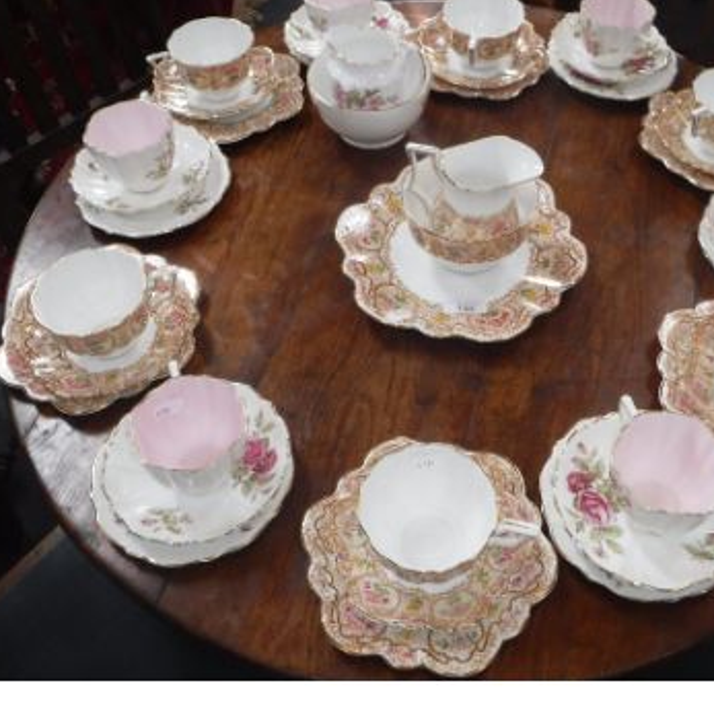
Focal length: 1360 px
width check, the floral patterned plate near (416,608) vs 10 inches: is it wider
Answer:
no
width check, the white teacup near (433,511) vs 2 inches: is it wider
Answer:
yes
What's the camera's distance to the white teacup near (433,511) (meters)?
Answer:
It's 0.911 meters away.
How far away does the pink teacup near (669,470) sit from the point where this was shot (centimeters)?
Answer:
It's 92.0 centimeters away.
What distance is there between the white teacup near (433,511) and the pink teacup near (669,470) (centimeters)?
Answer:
They're about 16.3 centimeters apart.
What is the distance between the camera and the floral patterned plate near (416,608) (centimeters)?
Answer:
Its depth is about 86.5 centimeters.
